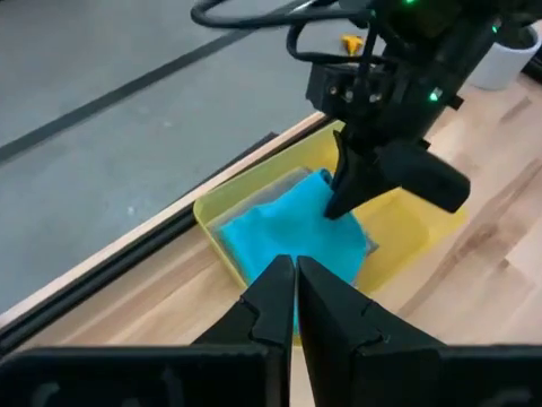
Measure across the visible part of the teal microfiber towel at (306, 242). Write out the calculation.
Physical span ≈ 12.9 cm
Edge pixels: (245, 278), (352, 216)
Span in the image = √((352 − 245)² + (278 − 216)²) = 124 px
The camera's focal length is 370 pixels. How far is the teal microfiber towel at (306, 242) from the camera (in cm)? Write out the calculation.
Depth = focal length × physical span / span in the image = 370 × 12.9 / 124 = 38.5 cm
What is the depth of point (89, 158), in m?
1.488
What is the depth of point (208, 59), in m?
1.803
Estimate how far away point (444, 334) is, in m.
0.400
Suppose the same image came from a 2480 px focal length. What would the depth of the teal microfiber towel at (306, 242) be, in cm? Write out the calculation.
Depth = focal length × physical span / span in the image = 2480 × 12.9 / 124 = 258.0 cm
